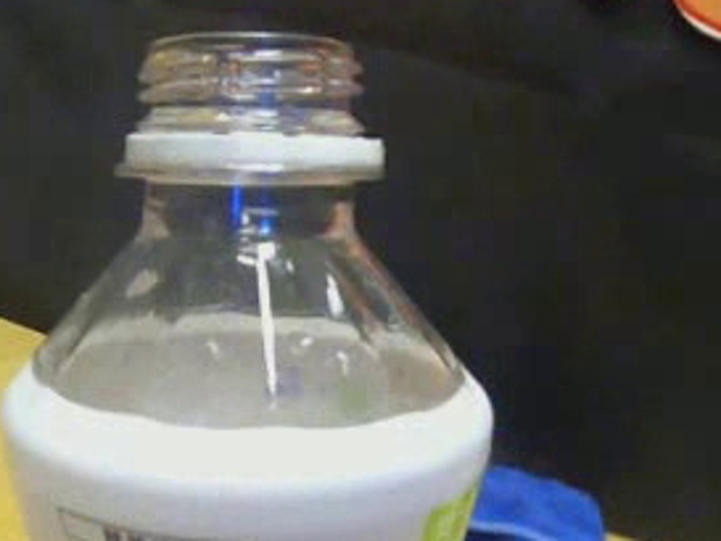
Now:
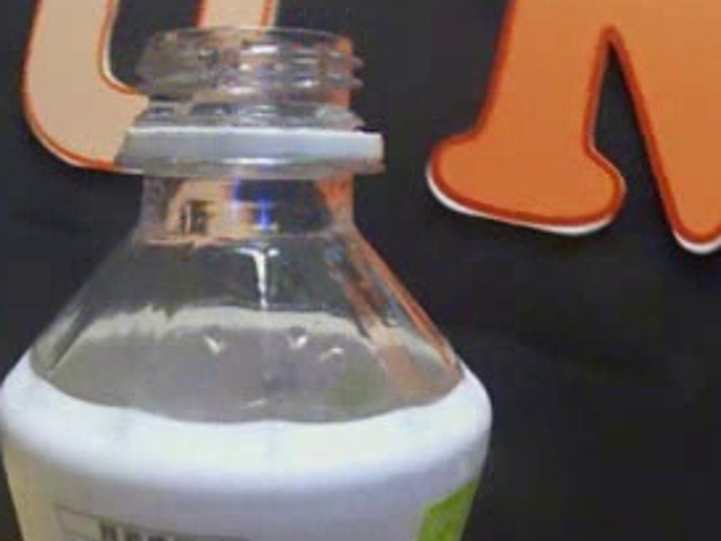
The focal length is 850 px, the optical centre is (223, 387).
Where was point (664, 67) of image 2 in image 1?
out of view
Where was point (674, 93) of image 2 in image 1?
out of view
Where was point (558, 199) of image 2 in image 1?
out of view
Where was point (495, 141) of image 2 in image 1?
out of view
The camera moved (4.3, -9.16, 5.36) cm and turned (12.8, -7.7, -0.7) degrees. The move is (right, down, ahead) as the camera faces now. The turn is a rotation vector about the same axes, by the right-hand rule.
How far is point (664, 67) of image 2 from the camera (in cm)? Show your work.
In image 1: out of view, so can't triangulate
Depth ≈ 41.5 cm
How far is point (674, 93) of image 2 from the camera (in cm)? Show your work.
In image 1: out of view, so can't triangulate
Depth ≈ 41.2 cm
